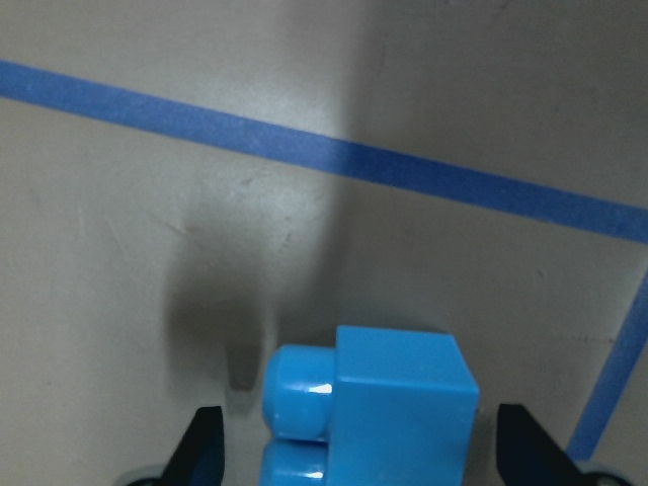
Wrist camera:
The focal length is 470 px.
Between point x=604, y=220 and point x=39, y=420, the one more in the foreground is point x=604, y=220.
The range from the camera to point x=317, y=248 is 6in.
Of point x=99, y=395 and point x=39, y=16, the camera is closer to point x=39, y=16.
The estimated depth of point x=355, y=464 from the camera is 5in.
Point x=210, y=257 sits 6in from the camera.
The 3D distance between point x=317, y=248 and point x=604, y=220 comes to 3in.
